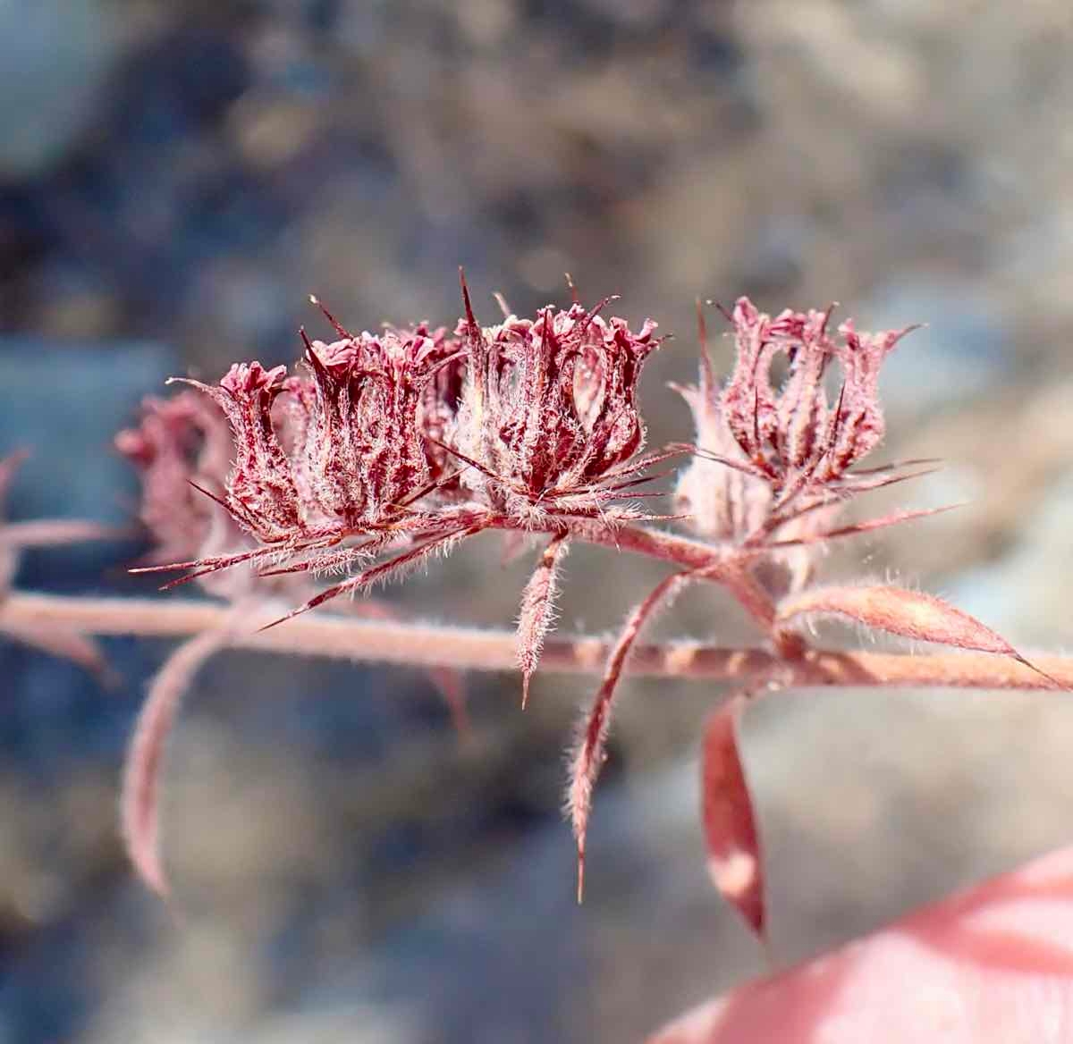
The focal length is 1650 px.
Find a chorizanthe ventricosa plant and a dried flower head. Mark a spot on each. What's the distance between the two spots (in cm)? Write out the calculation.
Chorizanthe ventricosa plant: pixel (543, 477), depth ≈ 3.9 cm
Dried flower head: pixel (785, 434), depth ≈ 4.2 cm
Offset in the image plane ≈ 0.6 cm
Depth offset = 4.2 - 3.9 = 0.3 cm
Distance = sqrt(offset in the image plane^2 + depth offset^2) = sqrt(0.6^2 + 0.3^2) = 0.7 cm
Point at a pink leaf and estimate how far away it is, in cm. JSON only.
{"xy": [901, 617], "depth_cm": 4.1}
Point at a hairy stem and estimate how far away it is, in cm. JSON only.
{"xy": [676, 555], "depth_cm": 4.3}
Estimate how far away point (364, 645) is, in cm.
5.1
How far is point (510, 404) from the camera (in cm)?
3.9
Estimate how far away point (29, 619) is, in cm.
5.7
